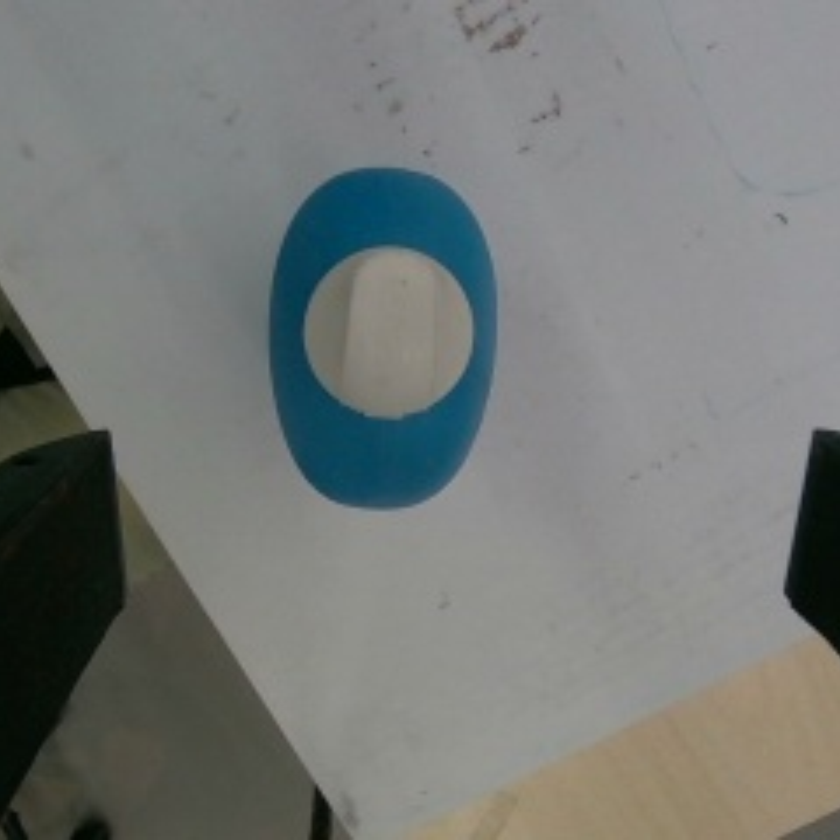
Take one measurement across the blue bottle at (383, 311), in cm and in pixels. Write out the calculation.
Physical span: about 8.0 cm
Endpoints: (383, 169), (383, 505)
Apparent span = 505 - 169 = 336 px
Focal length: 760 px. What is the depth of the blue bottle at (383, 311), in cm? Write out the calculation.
Depth = focal length * physical span / apparent span = 760 * 8.0 / 336 = 18.1 cm
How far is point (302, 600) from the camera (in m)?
0.36
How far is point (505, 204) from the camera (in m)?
0.33
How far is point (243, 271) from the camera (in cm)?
32.9
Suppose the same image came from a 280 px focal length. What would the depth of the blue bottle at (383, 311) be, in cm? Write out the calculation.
Depth = focal length * physical span / apparent span = 280 * 8.0 / 336 = 6.7 cm
